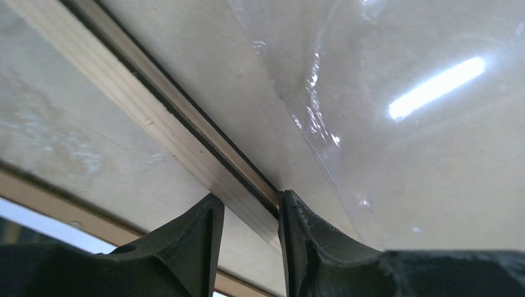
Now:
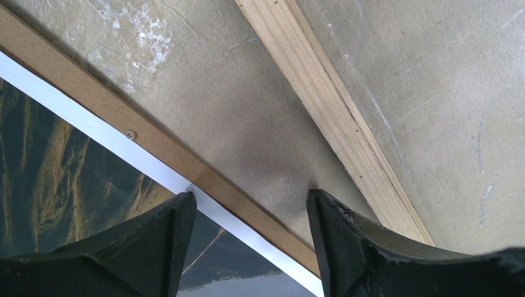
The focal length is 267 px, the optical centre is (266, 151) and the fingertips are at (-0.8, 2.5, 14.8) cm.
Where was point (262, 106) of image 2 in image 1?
[186, 196]
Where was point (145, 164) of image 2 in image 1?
[90, 244]
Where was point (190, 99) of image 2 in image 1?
[124, 196]
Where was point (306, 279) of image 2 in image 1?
out of view
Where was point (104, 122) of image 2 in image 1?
[50, 218]
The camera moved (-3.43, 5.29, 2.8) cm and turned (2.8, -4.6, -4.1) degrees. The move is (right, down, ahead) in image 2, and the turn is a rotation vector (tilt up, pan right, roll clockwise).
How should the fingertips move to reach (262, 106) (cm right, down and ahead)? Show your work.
In image 1: (186, 196)
Lens distortion: small
Corrected for the turn = (186, 196) rotated by (-2.8, 4.6, 4.1) degrees = (205, 203)
Disparity in y = 203 − 106 = 97 px
Pixels from centre = 203 − 151 = 52 px
Depth = (focal length × move down − pixels from centre × move ahead) / disparity = (267 × 5.29 − 52 × 2.8) / 97 = (1412.43 − 145.6) / 97 = 1266.83 / 97 = 13.1 cm
Right of the camera = (x − centre x) × depth / focal length = (262 − 266) × 13.1 / 267 = -0.2 cm
Down from the camera = (y − centre y) × depth / focal length = (106 − 151) × 13.1 / 267 = -2.2 cm
Offset = (right, down, depth) − fingertips = (-0.2, -2.2, 13.1) − (-0.8, 2.5, 14.8) = (0.6, -4.7, -1.7) cm
If I closed now, would that point be between the fingertips? no
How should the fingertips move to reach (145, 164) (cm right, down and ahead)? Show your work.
In image 1: (90, 244)
Lens distortion: small
Corrected for the turn = (90, 244) rotated by (-2.8, 4.6, 4.1) degrees = (110, 242)
Disparity in y = 242 − 164 = 78 px
Pixels from centre = 242 − 151 = 91 px
Depth = (focal length × move down − pixels from centre × move ahead) / disparity = (267 × 5.29 − 91 × 2.8) / 78 = (1412.43 − 254.8) / 78 = 1157.63 / 78 = 14.8 cm
Right of the camera = (x − centre x) × depth / focal length = (145 − 266) × 14.8 / 267 = -6.7 cm
Down from the camera = (y − centre y) × depth / focal length = (164 − 151) × 14.8 / 267 = 0.7 cm
Offset = (right, down, depth) − fingertips = (-6.7, 0.7, 14.8) − (-0.8, 2.5, 14.8) = (-5.9, -1.8, 0.0) cm
If I closed now, would that point be between the fingertips? no
